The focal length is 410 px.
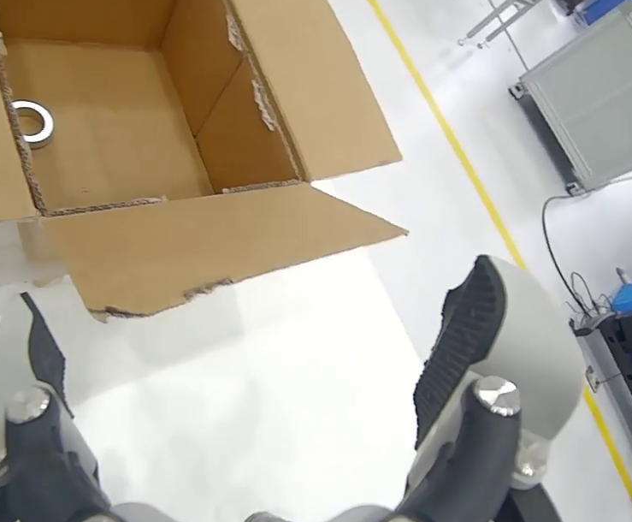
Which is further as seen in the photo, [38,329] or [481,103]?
[481,103]

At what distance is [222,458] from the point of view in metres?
0.416

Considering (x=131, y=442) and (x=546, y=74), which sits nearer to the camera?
(x=131, y=442)

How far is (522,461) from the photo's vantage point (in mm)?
80

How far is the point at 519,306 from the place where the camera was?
90mm

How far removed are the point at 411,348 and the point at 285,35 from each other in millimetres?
454

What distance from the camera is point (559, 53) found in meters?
2.912

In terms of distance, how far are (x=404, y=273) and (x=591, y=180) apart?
2.192 meters

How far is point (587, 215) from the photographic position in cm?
325.8

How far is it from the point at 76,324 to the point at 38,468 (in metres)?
0.367

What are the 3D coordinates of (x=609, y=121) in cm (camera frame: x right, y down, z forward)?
(194.6, -93.2, 288.9)

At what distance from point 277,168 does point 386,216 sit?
56.37 inches

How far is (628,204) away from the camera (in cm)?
404.7

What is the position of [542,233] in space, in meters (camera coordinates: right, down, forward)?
(1.366, -0.167, 2.654)

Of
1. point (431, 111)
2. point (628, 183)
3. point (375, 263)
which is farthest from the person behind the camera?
point (628, 183)

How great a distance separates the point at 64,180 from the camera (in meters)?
0.404

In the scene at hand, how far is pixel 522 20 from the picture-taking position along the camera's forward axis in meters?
4.043
